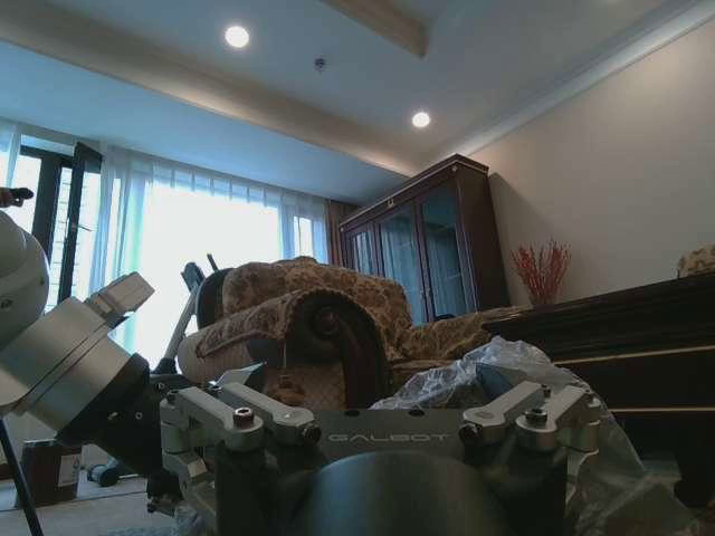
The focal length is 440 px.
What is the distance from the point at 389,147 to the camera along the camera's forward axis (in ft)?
13.464

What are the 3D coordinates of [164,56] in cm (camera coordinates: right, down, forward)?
(-123.3, -141.4, 286.9)

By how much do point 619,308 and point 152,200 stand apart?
364.5cm

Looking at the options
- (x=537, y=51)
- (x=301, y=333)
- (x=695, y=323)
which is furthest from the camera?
(x=537, y=51)

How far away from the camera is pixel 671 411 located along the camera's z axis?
2.312 ft

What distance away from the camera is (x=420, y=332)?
2.079 m

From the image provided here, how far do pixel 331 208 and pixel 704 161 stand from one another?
3166mm

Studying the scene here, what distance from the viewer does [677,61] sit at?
2675mm

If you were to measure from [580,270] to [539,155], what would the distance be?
3.153 feet

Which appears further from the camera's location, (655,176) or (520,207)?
(520,207)

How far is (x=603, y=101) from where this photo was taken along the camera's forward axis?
2.999 metres

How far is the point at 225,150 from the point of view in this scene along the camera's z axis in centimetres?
359.0

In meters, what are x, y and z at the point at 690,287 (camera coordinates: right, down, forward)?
(0.526, 0.027, 0.672)

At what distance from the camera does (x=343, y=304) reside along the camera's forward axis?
1232 millimetres

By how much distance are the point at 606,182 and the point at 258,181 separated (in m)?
2.948

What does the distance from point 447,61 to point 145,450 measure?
332.4 centimetres

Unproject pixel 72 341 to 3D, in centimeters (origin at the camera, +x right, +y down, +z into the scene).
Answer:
(-17.0, 4.3, 26.5)

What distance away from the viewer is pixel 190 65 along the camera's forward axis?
295.7cm

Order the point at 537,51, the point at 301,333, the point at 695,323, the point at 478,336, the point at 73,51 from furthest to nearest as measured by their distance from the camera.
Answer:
the point at 537,51, the point at 73,51, the point at 478,336, the point at 301,333, the point at 695,323

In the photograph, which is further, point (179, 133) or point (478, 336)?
point (179, 133)

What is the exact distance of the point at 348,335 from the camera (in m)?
1.231

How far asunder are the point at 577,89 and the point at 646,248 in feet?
4.204
